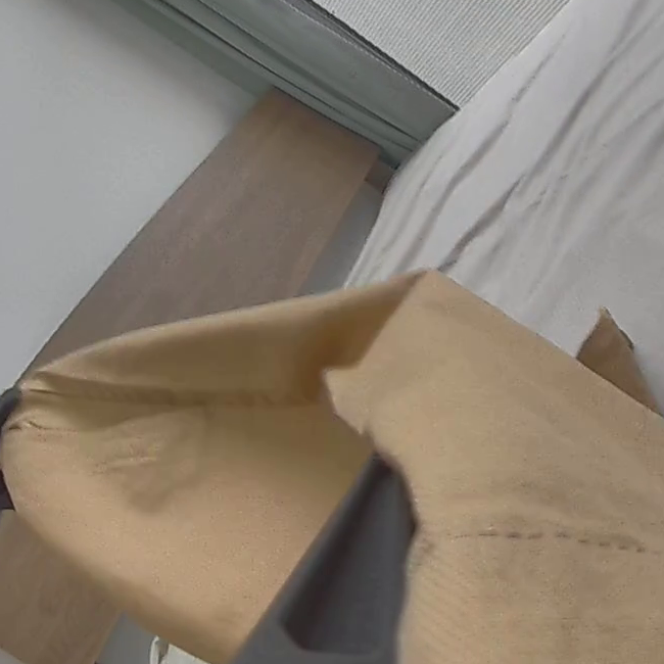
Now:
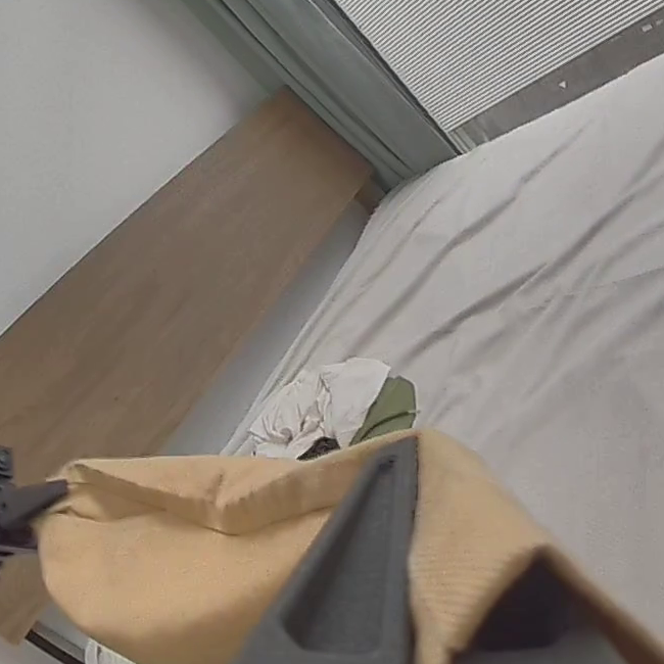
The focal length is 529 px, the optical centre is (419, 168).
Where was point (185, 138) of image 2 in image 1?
[179, 157]
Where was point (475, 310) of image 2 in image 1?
[475, 232]
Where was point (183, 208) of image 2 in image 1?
[187, 222]
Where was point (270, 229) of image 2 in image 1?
[281, 226]
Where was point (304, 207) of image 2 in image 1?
[314, 199]
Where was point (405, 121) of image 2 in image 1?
[396, 89]
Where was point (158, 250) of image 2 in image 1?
[168, 266]
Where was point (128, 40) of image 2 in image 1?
[108, 77]
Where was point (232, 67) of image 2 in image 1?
[218, 82]
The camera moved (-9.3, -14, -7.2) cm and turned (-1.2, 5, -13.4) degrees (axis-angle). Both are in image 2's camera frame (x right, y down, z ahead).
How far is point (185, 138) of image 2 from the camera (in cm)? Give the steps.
Match in image 1: (179, 157)
Lens distortion: too large to triangulate
Depth ≈ 137.1 cm
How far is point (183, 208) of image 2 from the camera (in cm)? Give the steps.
Match in image 1: (187, 222)
Lens distortion: too large to triangulate
Depth ≈ 122.3 cm
